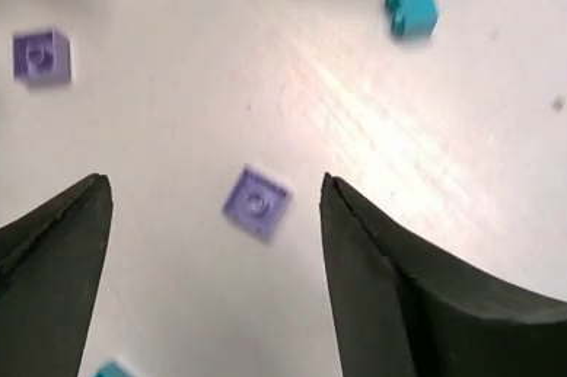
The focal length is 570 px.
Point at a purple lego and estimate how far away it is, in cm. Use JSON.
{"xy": [257, 203], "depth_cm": 34.5}
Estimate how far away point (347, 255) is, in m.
0.118
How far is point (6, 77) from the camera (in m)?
0.410
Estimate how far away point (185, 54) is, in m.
0.387
